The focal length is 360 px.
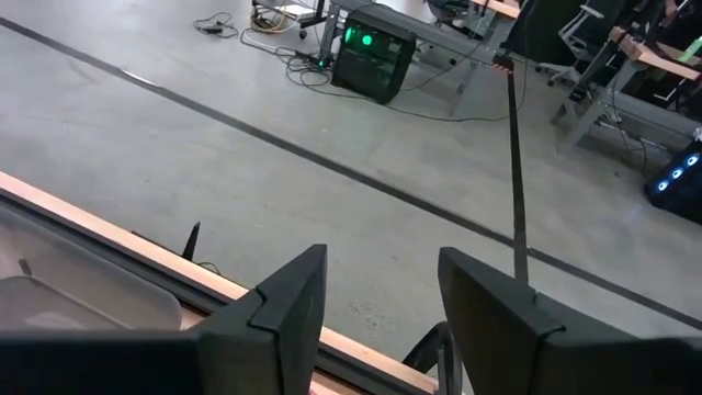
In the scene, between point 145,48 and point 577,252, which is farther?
point 145,48

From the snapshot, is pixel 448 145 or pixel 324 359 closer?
pixel 324 359

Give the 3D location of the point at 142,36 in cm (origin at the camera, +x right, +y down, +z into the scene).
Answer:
(-140.4, -108.1, 237.4)

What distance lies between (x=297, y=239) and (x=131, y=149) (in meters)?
0.886

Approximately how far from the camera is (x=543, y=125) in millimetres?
3164

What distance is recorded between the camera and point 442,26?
270.3 cm

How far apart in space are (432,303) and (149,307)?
52.65 inches

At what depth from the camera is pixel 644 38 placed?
2.559 m

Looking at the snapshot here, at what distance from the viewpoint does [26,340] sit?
35 mm

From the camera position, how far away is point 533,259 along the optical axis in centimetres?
184.9

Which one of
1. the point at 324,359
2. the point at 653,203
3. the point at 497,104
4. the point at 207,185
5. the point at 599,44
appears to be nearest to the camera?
the point at 324,359

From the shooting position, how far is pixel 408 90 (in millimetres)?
2932

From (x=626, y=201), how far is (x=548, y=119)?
108.2 centimetres

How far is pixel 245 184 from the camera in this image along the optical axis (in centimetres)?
167.7

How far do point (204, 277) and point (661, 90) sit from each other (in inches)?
131.36

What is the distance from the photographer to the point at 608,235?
2.181 metres

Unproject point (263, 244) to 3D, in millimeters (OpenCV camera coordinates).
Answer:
(-361, 186, 1465)
